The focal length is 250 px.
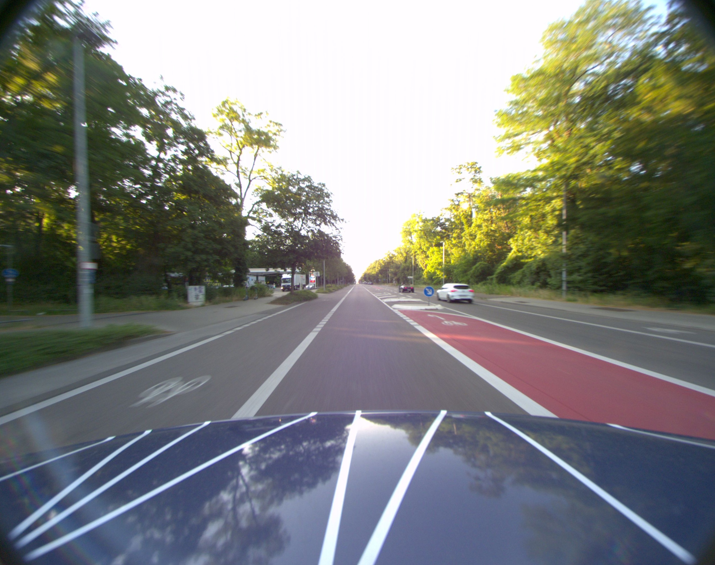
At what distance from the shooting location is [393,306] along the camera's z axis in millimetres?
15786

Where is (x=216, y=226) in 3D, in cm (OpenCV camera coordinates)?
(-1053, -415, 1887)

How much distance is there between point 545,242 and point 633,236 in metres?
17.7

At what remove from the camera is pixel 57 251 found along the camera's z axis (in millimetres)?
25695

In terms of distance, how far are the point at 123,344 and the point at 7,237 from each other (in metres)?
31.7

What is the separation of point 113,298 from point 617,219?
29633 mm

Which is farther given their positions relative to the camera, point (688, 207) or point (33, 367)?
point (688, 207)

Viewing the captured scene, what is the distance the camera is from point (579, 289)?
17.0 m

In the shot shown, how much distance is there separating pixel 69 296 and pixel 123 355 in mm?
21783

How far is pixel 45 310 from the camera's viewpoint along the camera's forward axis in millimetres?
16838

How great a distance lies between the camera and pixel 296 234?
19.3 meters

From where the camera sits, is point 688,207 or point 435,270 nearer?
point 688,207

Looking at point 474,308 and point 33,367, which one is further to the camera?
point 474,308

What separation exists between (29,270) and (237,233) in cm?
2105

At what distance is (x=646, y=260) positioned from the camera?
14188mm

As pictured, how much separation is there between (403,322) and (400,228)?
60.8 meters

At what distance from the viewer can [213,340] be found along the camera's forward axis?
810 cm

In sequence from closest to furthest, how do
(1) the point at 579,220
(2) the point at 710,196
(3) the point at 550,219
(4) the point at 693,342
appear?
(4) the point at 693,342 < (2) the point at 710,196 < (1) the point at 579,220 < (3) the point at 550,219

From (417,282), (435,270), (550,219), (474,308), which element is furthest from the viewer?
(417,282)

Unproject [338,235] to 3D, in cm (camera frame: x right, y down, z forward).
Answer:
(-158, -395, 2140)

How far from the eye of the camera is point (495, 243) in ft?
116

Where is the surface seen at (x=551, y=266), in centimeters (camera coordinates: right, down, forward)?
(1450, -123, 1874)

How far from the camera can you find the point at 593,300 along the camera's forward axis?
14.8 meters
